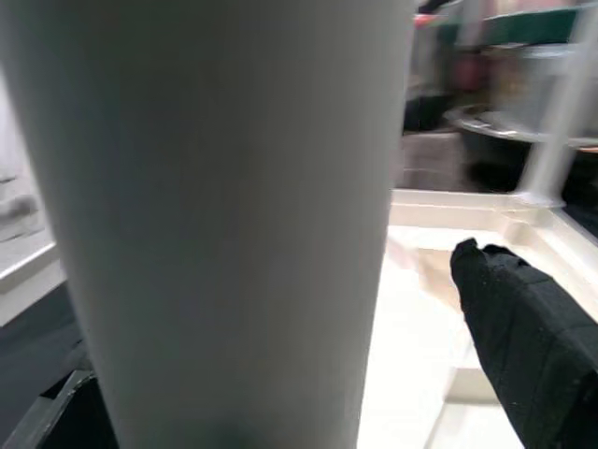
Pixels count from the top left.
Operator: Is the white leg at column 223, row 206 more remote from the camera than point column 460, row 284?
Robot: no
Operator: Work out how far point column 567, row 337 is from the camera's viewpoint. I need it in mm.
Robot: The camera is 61 mm from point column 567, row 337.
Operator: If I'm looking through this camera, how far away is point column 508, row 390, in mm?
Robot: Estimated at 75 mm.
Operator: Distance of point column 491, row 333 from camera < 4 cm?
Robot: no
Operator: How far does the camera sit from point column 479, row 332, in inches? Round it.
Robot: It's 3 in away.
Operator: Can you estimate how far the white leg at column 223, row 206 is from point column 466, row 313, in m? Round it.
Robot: Somewhere around 0.07 m.
